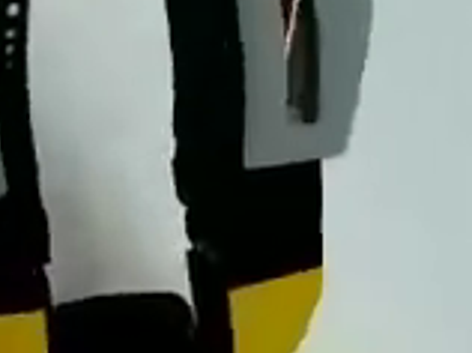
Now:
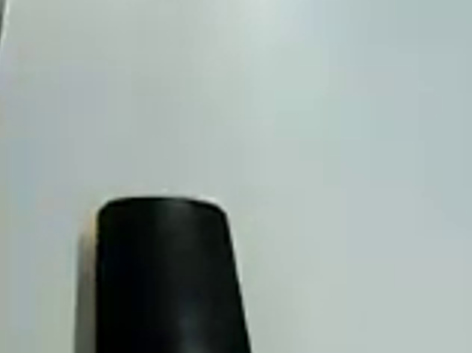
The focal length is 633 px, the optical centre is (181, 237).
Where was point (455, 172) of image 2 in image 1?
[424, 204]
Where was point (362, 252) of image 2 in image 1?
[332, 320]
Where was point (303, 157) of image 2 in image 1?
hidden
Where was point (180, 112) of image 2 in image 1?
[123, 131]
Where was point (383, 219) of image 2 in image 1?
[352, 275]
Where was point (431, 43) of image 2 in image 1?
[393, 22]
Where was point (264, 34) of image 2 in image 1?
hidden
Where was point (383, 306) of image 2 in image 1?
out of view
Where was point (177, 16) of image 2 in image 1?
out of view
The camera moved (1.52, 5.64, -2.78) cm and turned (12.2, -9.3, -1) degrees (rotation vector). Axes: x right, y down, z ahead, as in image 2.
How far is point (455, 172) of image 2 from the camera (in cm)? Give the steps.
Same point in image 1: (424, 204)
Lens distortion: too large to triangulate
Depth by eye ≈ 21.5 cm
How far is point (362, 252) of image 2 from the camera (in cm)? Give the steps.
Same point in image 1: (332, 320)
Lens distortion: too large to triangulate
Depth by eye ≈ 18.7 cm
